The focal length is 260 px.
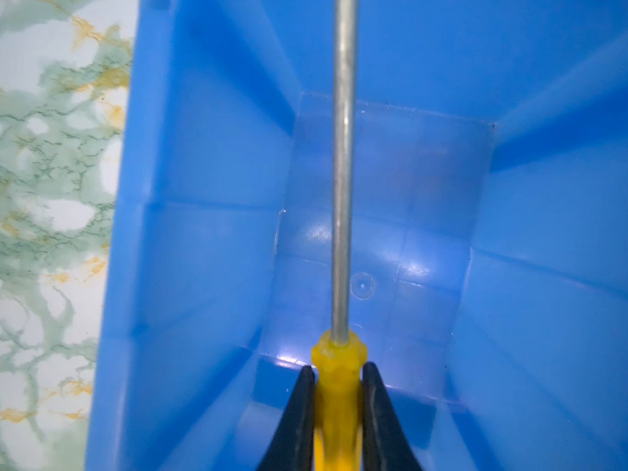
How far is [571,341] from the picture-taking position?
0.092 m

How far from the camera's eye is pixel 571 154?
10.4 cm

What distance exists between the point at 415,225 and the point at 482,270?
4.5cm

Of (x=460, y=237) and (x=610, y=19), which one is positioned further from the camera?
(x=460, y=237)

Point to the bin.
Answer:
[212,265]

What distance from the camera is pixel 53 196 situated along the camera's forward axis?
20.7cm

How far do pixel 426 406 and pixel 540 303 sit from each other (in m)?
0.109

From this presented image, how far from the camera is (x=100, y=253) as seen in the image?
20.5 cm

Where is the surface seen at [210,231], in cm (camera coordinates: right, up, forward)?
(-4.1, 0.2, 10.6)

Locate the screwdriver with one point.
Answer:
(343, 204)

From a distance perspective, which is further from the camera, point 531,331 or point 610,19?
point 531,331

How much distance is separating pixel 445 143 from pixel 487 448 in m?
0.153

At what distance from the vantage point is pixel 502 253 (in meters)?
0.137

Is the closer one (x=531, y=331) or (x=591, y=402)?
(x=591, y=402)

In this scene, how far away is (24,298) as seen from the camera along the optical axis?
0.216m

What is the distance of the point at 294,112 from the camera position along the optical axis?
0.558ft

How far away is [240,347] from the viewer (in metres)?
0.154

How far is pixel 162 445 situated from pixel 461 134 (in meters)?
0.206

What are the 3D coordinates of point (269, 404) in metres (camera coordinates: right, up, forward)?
(-0.013, -0.047, 0.079)
